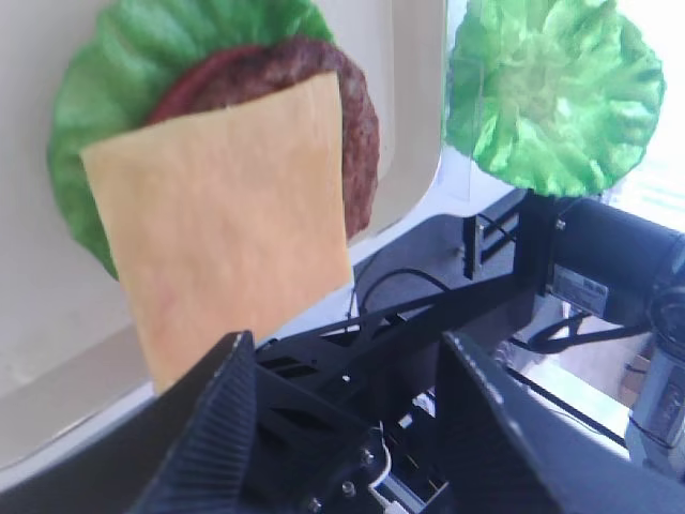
### Can you tell me the distance from the gripper's fingers to the cheese?
6.7 cm

